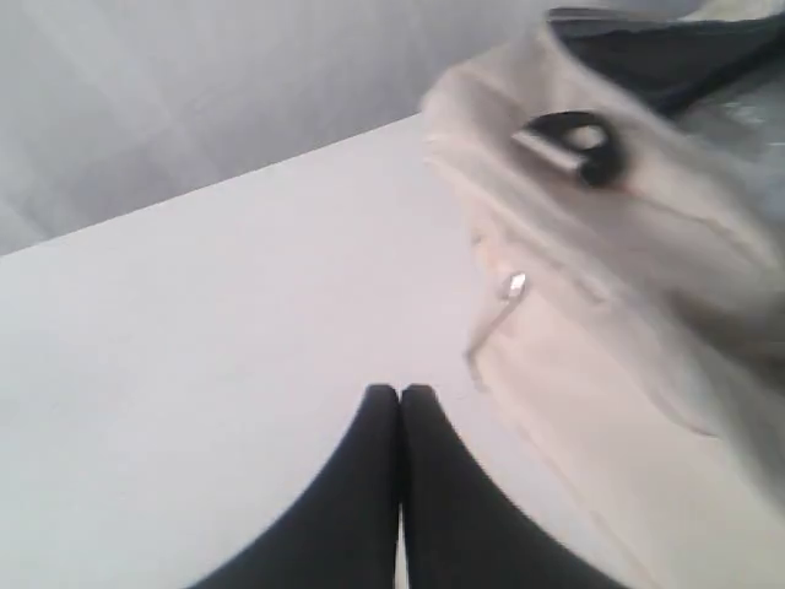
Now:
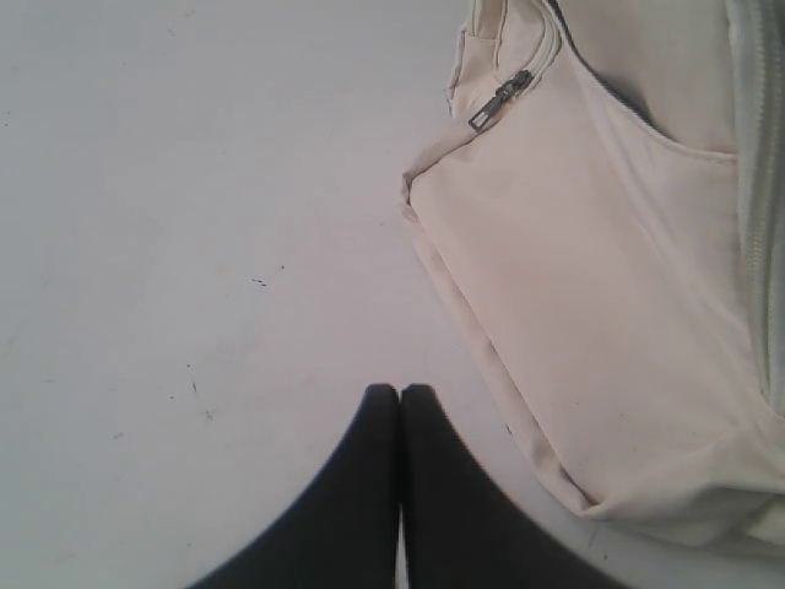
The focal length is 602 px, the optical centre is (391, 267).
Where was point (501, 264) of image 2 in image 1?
[575, 434]
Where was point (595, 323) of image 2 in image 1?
[672, 489]
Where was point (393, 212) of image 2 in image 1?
[467, 385]
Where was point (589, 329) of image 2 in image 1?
[669, 495]
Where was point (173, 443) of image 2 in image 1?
out of view
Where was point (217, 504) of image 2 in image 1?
out of view
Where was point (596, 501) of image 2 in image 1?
out of view
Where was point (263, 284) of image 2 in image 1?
hidden
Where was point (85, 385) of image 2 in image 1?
out of view
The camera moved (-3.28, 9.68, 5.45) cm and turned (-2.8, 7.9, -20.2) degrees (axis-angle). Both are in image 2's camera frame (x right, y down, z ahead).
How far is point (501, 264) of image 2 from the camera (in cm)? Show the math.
Same point in image 1: (575, 434)
Lens distortion: small
With the camera's turn undone = (575, 434) rotated by (2.8, -7.9, 20.2) degrees = (427, 436)
Disparity in y = 436 - 264 = 172 px
Pixels from centre = 436 - 267 = 169 px
Depth = (focal length * move down - pixels from centre * move ahead) / disparity = (602 * 9.68 - 169 * 5.45) / 172 = (5827.36 - 921.05) / 172 = 4906.31 / 172 = 28.5 cm
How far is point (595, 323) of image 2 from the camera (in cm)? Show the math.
Same point in image 1: (672, 489)
Lens distortion: small
With the camera's turn undone = (672, 489) rotated by (2.8, -7.9, 20.2) degrees = (493, 512)
Disparity in y = 512 - 323 = 189 px
Pixels from centre = 512 - 267 = 245 px
Depth = (focal length * move down - pixels from centre * move ahead) / disparity = (602 * 9.68 - 245 * 5.45) / 189 = (5827.36 - 1335.25) / 189 = 4492.11 / 189 = 23.8 cm
